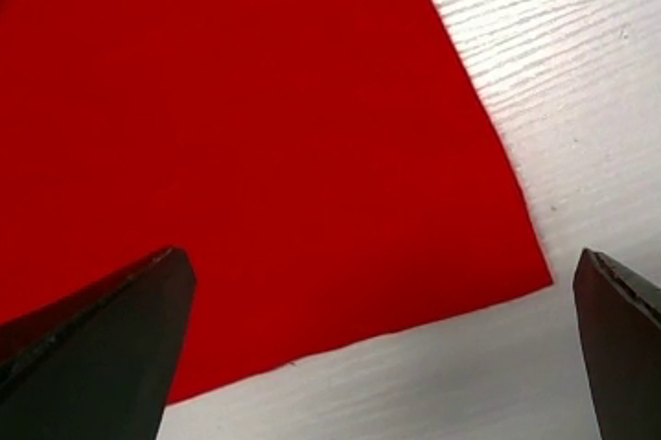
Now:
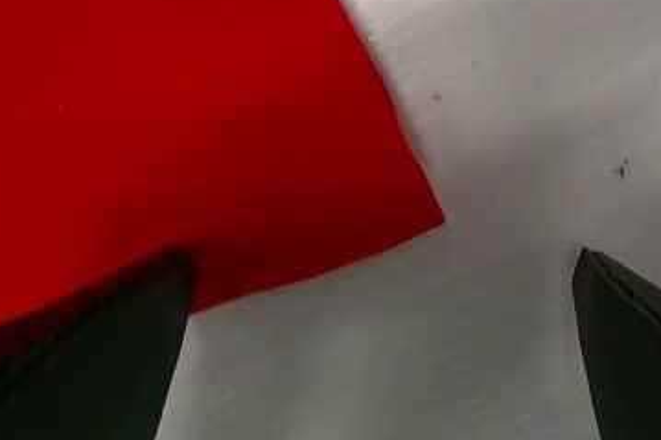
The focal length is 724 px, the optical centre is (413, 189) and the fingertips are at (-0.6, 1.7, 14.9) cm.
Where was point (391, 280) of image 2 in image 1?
[509, 323]
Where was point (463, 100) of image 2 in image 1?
[571, 211]
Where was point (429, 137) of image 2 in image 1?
[546, 232]
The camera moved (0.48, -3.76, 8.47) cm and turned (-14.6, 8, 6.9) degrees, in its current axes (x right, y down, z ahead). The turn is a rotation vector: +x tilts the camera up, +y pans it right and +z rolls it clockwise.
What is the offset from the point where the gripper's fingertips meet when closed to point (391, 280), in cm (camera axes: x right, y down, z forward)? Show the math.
Same point in image 1: (509, 323)
Lens distortion: small
Without the rotation = (509, 323) rotated by (14.6, -8, -6.9) degrees = (410, 131)
Disparity in y = 131 - 280 = -149 px
Pixels from centre = 131 - 189 = -58 px
Depth = (focal length * move down - pixels from centre * move ahead) / disparity = (724 * (-3.76) - (-58) * 8.47) / (-149) = (-2722.24 - (-491.26)) / (-149) = -2230.98 / (-149) = 15.0 cm
Right of the camera = (x - centre x) * depth / focal length = (391 - 413) * 15.0 / 724 = -0.5 cm
Down from the camera = (y - centre y) * depth / focal length = (280 - 189) * 15.0 / 724 = 1.9 cm
From the fingertips = (right, down, depth) - fingertips = (-0.5, 1.9, 15.0) - (-0.6, 1.7, 14.9) = (0.1, 0.2, 0.1) cm
If I closed now, would that point be between the fingertips? yes
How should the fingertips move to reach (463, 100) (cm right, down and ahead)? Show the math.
Same point in image 1: (571, 211)
Lens distortion: small
Without the rotation = (571, 211) rotated by (14.6, -8, -6.9) degrees = (460, 12)
Disparity in y = 12 - 100 = -88 px
Pixels from centre = 12 - 189 = -177 px
Depth = (focal length * move down - pixels from centre * move ahead) / disparity = (724 * (-3.76) - (-177) * 8.47) / (-88) = (-2722.24 - (-1499.19)) / (-88) = -1223.05 / (-88) = 13.9 cm
Right of the camera = (x - centre x) * depth / focal length = (463 - 413) * 13.9 / 724 = 1.0 cm
Down from the camera = (y - centre y) * depth / focal length = (100 - 189) * 13.9 / 724 = -1.7 cm
From the fingertips = (right, down, depth) - fingertips = (1.0, -1.7, 13.9) - (-0.6, 1.7, 14.9) = (1.6, -3.4, -1.0) cm
If I closed now, would that point be between the fingertips? no
